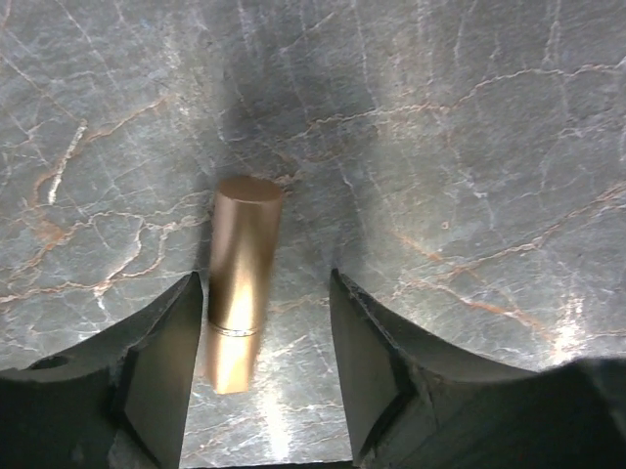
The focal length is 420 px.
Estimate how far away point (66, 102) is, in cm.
13.1
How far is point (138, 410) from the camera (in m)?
0.075
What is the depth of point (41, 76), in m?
0.128
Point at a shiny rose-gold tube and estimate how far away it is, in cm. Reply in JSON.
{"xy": [249, 197], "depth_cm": 12.5}
